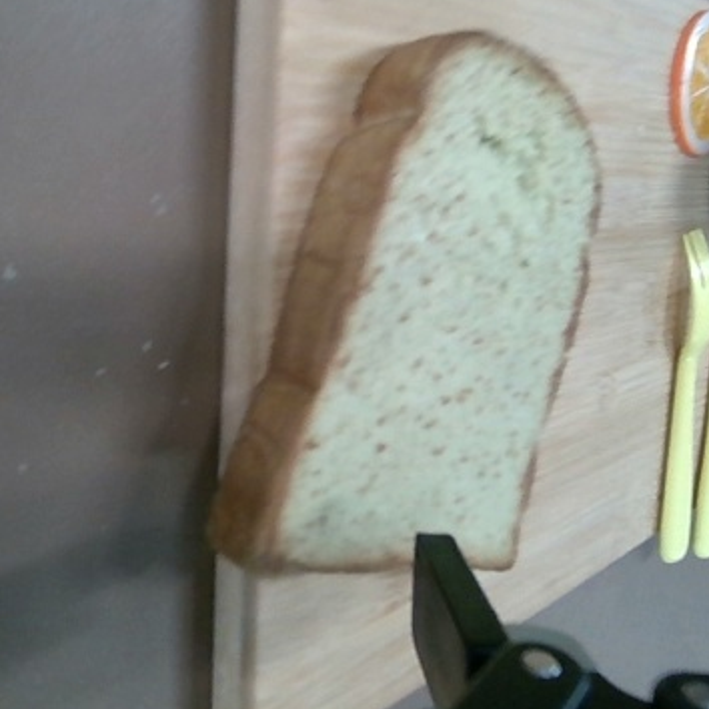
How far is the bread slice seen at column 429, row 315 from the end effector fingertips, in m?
0.083

